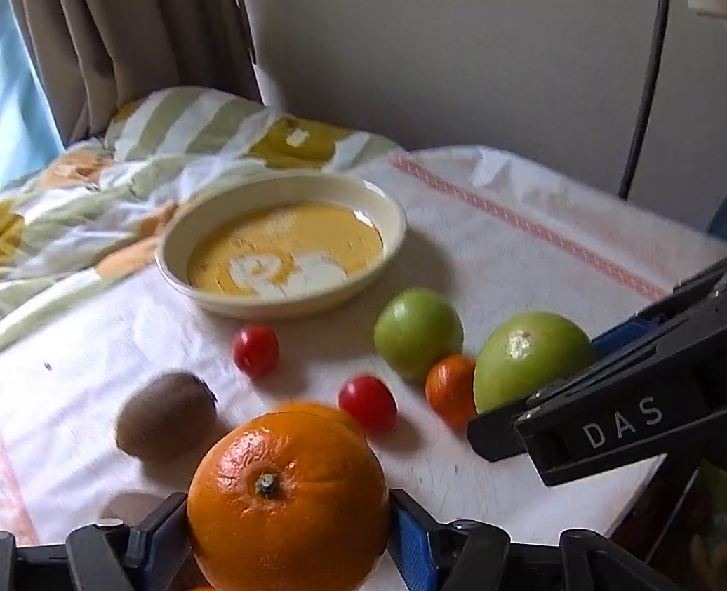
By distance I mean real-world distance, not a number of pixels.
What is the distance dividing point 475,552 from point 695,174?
908 millimetres

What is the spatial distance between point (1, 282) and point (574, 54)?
1.095 metres

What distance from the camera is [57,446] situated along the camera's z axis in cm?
29.1

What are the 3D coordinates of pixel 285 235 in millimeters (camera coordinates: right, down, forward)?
(-67, -53, 456)

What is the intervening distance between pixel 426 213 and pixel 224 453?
39.5 centimetres

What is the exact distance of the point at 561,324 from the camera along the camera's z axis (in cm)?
18.8

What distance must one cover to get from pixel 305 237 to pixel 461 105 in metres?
0.780

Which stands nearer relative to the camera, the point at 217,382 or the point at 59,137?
the point at 217,382

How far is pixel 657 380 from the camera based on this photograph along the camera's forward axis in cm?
9.3

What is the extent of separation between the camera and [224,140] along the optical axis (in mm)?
1127

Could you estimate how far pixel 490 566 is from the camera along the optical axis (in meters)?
0.082

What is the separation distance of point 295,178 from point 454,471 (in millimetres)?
322

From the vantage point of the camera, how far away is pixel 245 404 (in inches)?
12.45

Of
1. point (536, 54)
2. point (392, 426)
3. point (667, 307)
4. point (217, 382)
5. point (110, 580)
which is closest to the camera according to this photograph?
point (110, 580)

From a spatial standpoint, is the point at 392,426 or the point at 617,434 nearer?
the point at 617,434

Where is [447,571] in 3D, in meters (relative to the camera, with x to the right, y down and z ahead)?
(0.019, 0.055, 0.095)

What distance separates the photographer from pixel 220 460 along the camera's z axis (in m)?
0.126

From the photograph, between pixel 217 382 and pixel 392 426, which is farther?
pixel 217 382

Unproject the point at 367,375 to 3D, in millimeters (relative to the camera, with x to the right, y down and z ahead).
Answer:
(2, 46, 301)

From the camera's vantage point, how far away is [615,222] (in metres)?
0.415

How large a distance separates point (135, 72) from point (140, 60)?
40 millimetres

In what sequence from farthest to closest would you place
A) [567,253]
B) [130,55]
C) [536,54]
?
[130,55]
[536,54]
[567,253]

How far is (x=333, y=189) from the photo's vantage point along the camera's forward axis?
48.4cm
